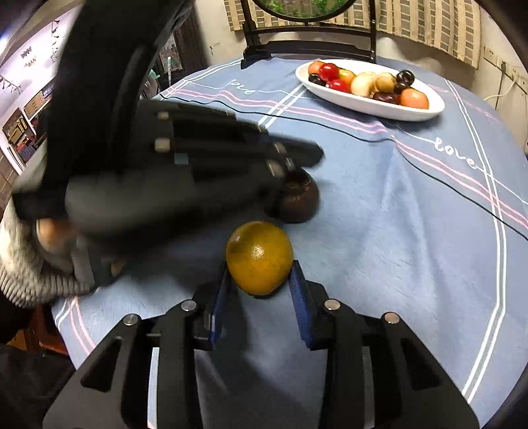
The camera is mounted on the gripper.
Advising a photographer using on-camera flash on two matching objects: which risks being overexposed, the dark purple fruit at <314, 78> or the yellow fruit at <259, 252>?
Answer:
the yellow fruit
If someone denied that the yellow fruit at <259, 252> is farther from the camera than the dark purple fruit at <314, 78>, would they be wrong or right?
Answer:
right
